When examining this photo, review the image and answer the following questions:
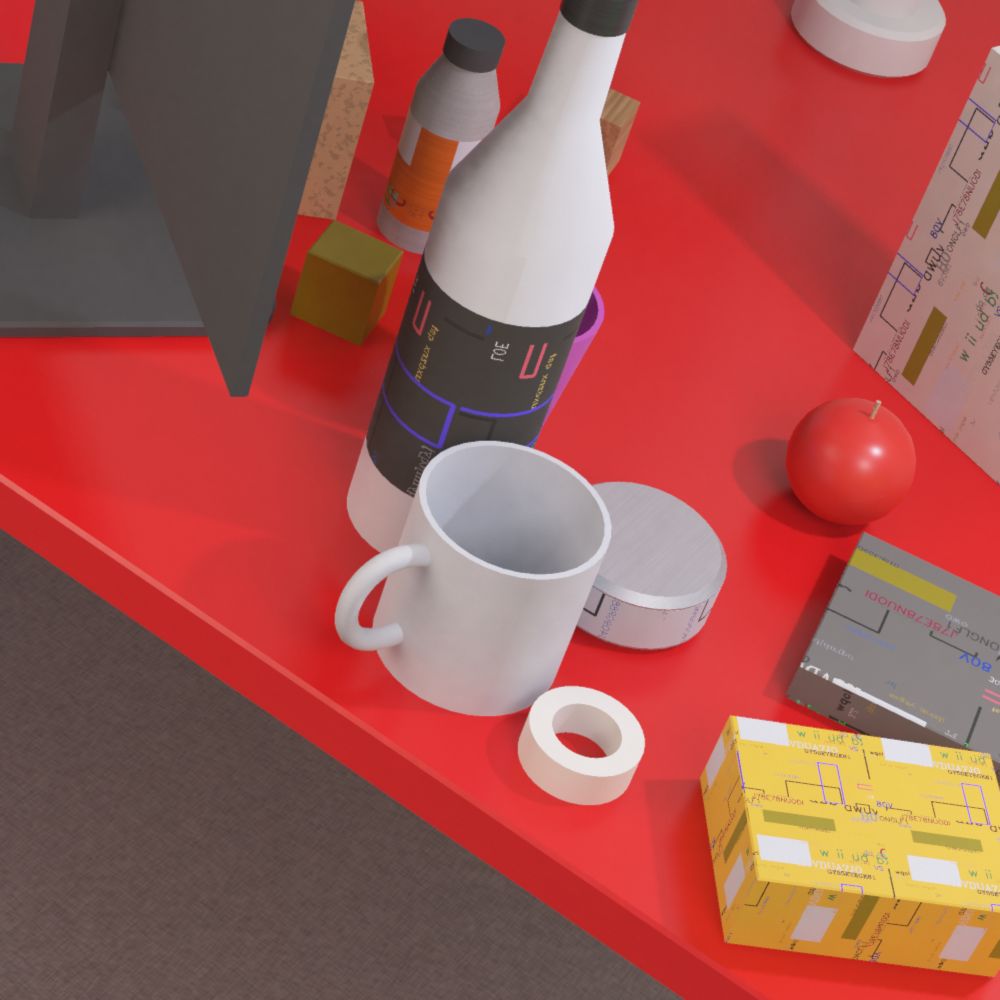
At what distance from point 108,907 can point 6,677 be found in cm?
24.7

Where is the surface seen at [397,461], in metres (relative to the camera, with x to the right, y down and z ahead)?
(-0.047, -0.018, 1.197)

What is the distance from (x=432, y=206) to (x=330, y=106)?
7.7 cm

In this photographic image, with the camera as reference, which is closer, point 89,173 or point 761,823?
point 761,823

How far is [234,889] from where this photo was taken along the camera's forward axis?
2.08 meters

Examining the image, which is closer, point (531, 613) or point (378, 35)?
point (531, 613)

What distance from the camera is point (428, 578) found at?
113.2 centimetres

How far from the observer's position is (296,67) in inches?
41.00

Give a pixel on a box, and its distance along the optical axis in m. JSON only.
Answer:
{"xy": [855, 846], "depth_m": 1.109}

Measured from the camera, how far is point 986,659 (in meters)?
1.25

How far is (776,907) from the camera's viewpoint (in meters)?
1.09

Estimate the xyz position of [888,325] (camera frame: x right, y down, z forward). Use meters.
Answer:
(0.211, -0.095, 1.428)

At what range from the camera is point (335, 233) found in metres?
1.33

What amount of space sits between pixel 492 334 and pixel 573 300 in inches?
1.50

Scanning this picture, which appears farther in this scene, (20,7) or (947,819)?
(20,7)

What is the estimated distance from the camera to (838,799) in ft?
3.70

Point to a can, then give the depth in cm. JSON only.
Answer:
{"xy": [652, 570], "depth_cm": 121.8}

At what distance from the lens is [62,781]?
2117mm

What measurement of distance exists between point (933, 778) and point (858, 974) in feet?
0.31
